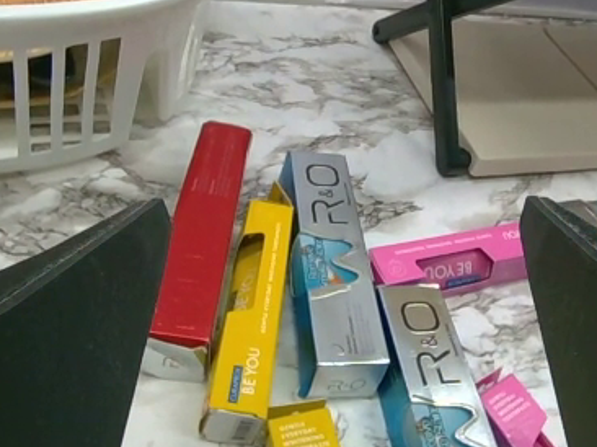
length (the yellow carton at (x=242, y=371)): 160 millimetres
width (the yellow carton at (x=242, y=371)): 33 millimetres
